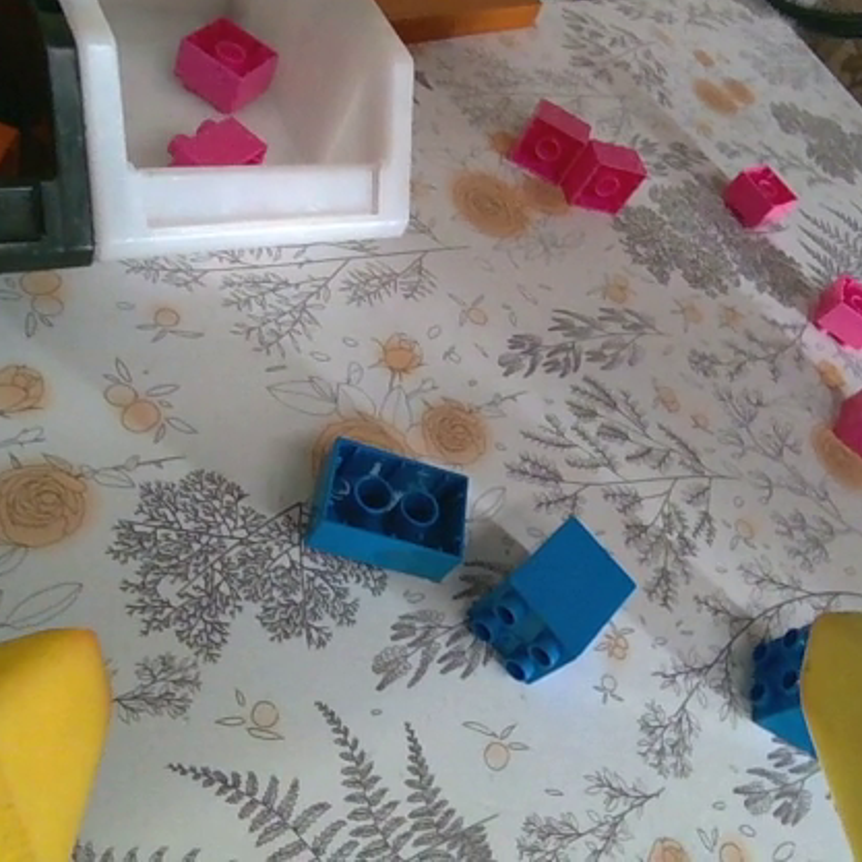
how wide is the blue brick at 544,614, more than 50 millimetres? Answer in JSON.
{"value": false}
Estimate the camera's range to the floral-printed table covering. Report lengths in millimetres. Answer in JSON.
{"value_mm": 239}
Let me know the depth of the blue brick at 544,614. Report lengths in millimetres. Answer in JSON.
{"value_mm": 246}
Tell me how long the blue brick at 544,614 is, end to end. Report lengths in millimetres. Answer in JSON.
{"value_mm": 48}
